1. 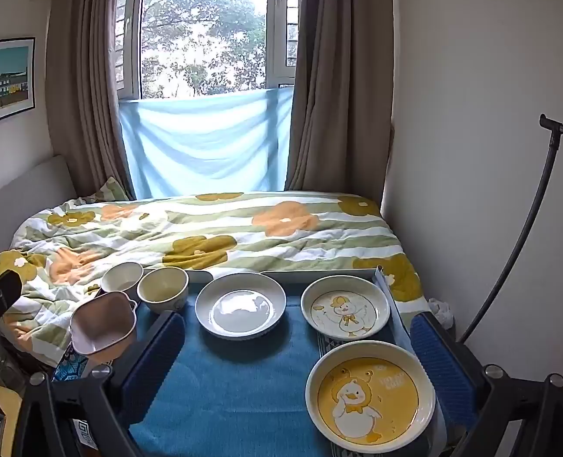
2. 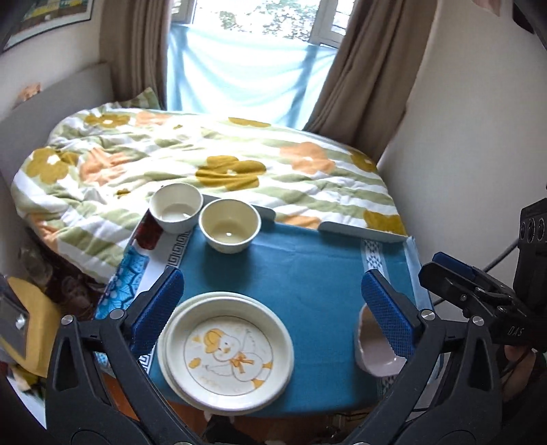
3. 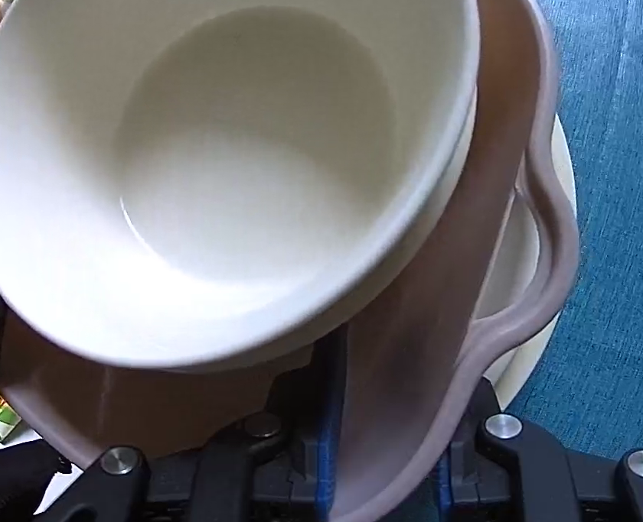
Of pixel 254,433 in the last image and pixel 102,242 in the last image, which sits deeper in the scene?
Pixel 102,242 in the last image, I'd say.

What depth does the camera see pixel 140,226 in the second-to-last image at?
I'd say 0.35 meters.

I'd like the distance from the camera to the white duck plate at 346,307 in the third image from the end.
0.51 meters or so.

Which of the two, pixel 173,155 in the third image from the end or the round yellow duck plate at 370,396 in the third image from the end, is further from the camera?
Farther: pixel 173,155 in the third image from the end

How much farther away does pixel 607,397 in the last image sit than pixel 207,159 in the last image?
That's about 0.02 meters.

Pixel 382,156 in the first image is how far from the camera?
I'd estimate 1.43 meters.

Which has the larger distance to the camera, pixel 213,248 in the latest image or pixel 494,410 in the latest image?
I'd go with pixel 213,248 in the latest image.

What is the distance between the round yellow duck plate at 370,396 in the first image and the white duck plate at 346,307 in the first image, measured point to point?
0.21 meters

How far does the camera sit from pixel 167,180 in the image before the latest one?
That's 0.76 meters.

